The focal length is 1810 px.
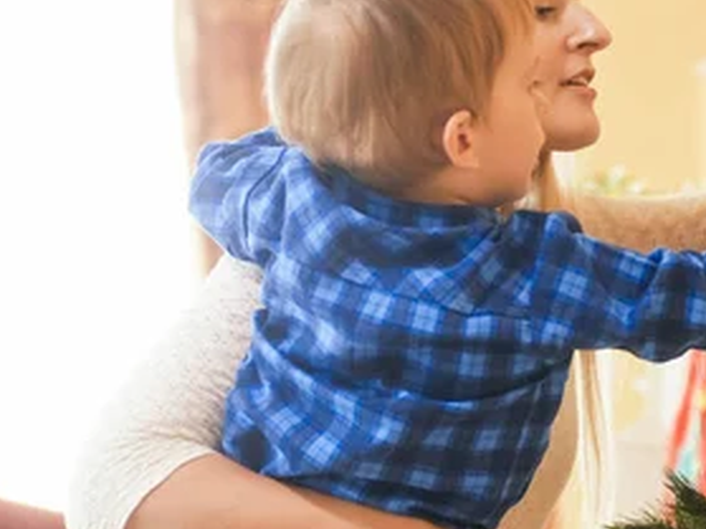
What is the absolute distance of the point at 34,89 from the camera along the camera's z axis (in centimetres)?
370

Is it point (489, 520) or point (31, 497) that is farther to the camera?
point (31, 497)

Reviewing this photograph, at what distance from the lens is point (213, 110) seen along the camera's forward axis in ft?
11.7

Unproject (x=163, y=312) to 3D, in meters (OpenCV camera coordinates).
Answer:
(-0.39, 0.10, 3.77)

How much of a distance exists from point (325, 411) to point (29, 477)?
253 cm

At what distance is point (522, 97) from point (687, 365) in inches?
68.3

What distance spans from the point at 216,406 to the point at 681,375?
1.64 metres

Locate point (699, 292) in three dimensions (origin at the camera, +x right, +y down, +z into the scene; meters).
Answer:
(0.23, 0.02, 1.21)

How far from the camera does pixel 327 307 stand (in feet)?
4.23

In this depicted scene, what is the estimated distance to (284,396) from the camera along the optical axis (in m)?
1.35

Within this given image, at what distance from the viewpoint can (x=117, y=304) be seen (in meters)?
3.79

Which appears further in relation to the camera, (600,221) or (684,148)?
(684,148)

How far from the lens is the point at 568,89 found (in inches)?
61.9

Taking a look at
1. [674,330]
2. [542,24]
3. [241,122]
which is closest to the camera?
[674,330]

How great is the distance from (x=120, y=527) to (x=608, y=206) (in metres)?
0.66

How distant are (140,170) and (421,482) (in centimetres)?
251

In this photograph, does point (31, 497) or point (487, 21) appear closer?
point (487, 21)

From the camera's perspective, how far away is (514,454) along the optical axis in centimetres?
132

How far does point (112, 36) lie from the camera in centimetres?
372

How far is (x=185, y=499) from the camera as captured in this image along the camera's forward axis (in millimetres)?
1380

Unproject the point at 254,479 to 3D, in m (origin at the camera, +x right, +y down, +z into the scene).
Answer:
(-0.07, 0.16, 1.37)

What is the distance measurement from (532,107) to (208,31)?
2.33 metres

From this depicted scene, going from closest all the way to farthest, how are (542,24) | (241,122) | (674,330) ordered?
(674,330)
(542,24)
(241,122)
